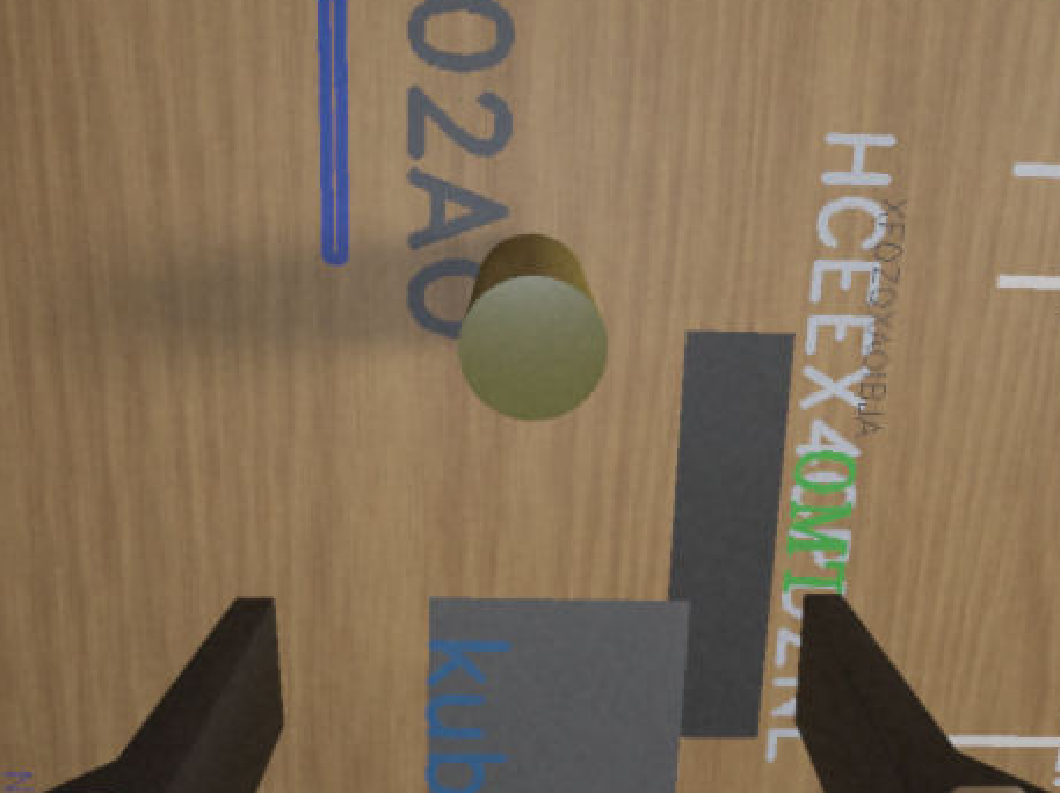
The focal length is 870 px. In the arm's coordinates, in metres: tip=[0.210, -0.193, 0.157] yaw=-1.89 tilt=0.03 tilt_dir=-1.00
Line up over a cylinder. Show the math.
Cylinder: at (532, 330)
Where the gripper would land: (531, 355)
Error right in the picture ≈ 0.000 m
Error up in the picture ≈ 0.024 m
Picture right, in the arm's axes = (cos(yaw), sin(yaw)) = (cos(-1.89), sin(-1.89)) = (-0.314, -0.949)
Picture up, in the arm's axes = (-sin(yaw), cos(yaw)) = (0.949, -0.314)
Move = error right × picture right + error up × picture up = 0.000 × (-0.314, -0.949) + 0.024 × (0.949, -0.314) = (0.023, -0.008) m
Target = tip + move = (0.210, -0.193) + (0.023, -0.008) = (0.233, -0.201) m
Length of the move = √(0.023² + (-0.008)²) = 0.024 m
Already lined up (within 0.02 m)? 0.024 ≥ 0.02, so no
